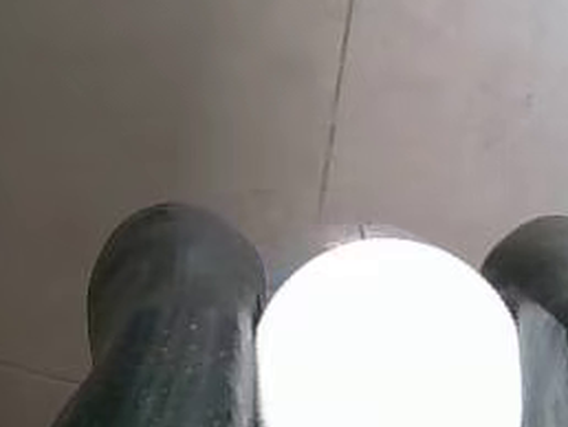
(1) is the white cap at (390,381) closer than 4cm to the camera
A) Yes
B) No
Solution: B) No
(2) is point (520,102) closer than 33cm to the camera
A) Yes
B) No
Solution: B) No
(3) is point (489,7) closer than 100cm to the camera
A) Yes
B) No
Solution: A) Yes
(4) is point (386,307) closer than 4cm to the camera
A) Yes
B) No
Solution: B) No
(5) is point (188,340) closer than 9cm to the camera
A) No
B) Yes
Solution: B) Yes
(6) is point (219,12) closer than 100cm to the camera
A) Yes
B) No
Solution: A) Yes
